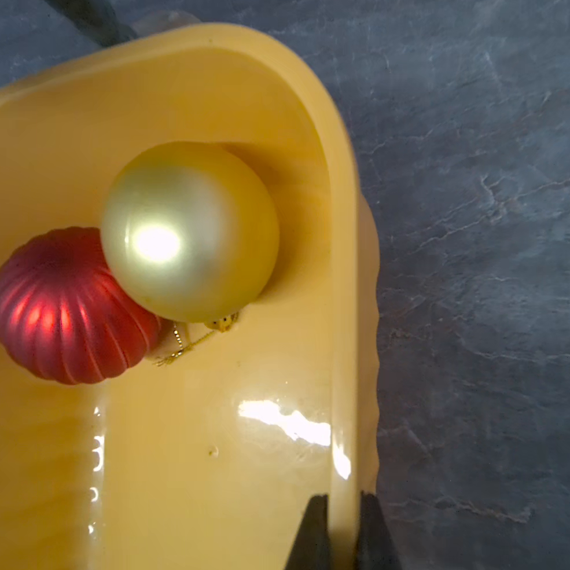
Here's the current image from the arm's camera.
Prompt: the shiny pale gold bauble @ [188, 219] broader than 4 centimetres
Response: yes

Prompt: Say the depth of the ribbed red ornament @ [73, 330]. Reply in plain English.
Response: Looks like 13.8 centimetres.

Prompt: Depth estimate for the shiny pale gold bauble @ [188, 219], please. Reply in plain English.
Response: About 12.2 centimetres from the camera.

